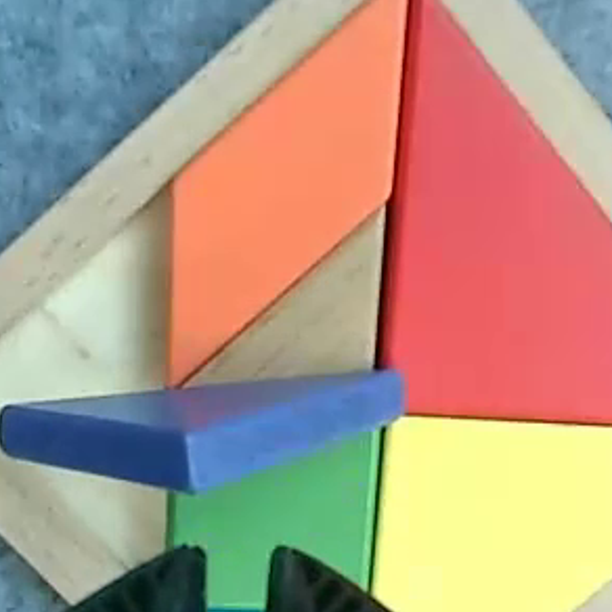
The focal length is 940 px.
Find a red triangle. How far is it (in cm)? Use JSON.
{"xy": [527, 313], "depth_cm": 15.5}
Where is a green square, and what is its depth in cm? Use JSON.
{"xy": [313, 504], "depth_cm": 15.8}
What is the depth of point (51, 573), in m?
0.16
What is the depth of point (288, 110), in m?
0.15
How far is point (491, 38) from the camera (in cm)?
14.8
